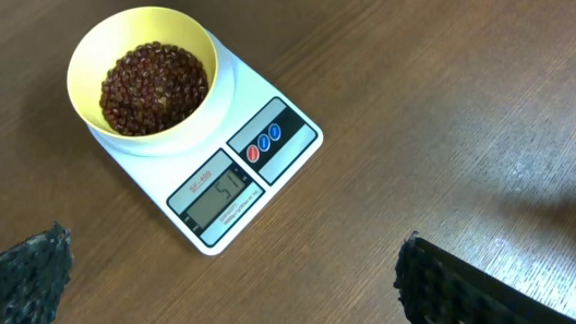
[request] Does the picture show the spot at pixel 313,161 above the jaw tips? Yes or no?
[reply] Yes.
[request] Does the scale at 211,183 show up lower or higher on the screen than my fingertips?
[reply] In the image, the scale at 211,183 appears higher than the fingertips.
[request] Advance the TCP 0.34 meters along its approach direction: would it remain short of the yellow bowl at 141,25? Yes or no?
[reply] No.
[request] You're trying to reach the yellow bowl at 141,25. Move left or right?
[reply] Left, no doubt.
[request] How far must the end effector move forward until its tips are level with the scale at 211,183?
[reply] Roughly 18.5 centimeters ahead of the tips.
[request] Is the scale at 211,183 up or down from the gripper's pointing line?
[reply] Shift down.
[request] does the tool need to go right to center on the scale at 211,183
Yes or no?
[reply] No.
